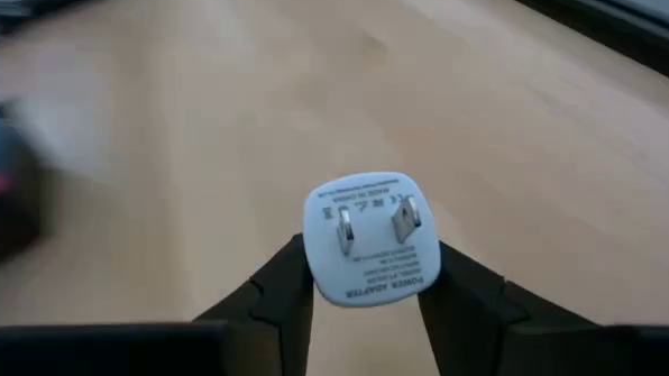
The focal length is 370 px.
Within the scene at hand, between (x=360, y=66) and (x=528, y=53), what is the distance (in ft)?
0.385

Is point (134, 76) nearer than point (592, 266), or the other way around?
point (592, 266)

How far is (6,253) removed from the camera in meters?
0.225

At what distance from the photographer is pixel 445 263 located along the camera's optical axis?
8.4 cm

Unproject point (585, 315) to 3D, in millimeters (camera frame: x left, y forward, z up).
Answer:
(-100, 145, -51)

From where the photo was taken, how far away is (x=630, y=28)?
0.744 feet

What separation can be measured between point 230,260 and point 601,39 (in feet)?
0.902

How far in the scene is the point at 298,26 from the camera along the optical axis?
0.342 m

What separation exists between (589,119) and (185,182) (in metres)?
0.248

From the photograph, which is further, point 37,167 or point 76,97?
point 76,97

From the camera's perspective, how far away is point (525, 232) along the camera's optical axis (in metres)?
0.171

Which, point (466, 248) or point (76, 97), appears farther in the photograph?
point (76, 97)

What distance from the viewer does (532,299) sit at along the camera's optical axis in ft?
0.219

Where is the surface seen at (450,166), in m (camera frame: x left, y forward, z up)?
(-0.065, 0.205, 0.012)

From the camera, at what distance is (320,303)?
0.170 m

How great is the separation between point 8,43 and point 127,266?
0.479 metres

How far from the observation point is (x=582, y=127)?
20.3 centimetres

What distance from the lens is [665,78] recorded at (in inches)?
8.36

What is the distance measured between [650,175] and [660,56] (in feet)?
0.293

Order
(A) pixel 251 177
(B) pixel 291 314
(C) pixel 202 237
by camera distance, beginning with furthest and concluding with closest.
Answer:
(A) pixel 251 177, (C) pixel 202 237, (B) pixel 291 314

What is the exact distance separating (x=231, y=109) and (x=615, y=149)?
0.247 m

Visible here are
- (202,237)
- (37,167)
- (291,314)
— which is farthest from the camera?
(37,167)

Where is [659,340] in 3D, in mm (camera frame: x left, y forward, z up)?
(-31, 35, -15)
